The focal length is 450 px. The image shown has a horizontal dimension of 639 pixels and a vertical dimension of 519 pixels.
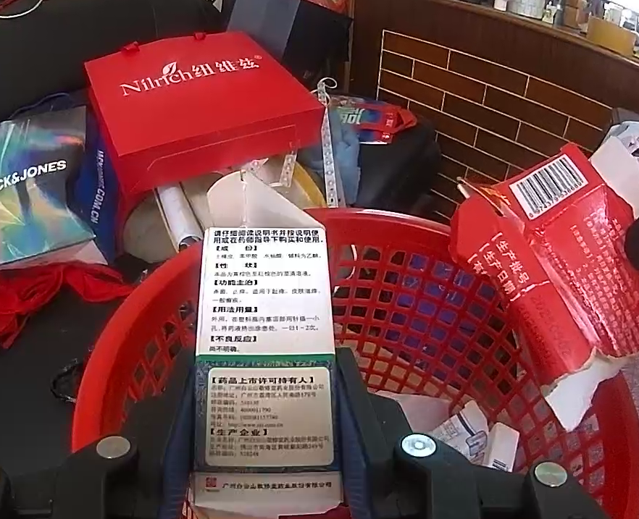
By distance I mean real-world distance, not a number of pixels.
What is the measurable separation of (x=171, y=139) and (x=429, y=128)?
59.9 centimetres

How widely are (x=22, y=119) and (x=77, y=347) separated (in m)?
0.430

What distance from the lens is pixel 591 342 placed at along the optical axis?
11.6cm

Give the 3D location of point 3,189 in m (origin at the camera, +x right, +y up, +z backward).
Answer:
(-0.502, 0.111, -0.578)

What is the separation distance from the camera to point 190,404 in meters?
0.096

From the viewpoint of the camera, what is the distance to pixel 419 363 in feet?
0.780

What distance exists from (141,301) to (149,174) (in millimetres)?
524

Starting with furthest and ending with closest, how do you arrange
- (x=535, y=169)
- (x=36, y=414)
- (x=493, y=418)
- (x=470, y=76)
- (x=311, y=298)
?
(x=470, y=76), (x=36, y=414), (x=493, y=418), (x=535, y=169), (x=311, y=298)

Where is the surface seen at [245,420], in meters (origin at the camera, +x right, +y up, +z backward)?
(-0.016, -0.037, -0.096)

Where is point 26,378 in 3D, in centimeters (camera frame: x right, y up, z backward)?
(-40.3, -17.2, -50.9)

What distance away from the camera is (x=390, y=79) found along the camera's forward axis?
1.058 m

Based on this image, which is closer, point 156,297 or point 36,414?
point 156,297

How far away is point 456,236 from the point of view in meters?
0.147

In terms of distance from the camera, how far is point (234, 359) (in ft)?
0.338

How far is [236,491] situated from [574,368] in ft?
0.317

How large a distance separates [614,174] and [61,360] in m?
0.643

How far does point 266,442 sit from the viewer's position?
0.093m

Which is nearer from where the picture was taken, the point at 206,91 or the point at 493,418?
the point at 493,418

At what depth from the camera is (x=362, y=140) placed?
0.880 meters

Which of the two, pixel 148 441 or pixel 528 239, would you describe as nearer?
pixel 148 441

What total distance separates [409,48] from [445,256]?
0.929 m

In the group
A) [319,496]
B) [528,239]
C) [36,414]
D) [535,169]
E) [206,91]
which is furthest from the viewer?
[206,91]

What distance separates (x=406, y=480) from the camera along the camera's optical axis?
0.075 m
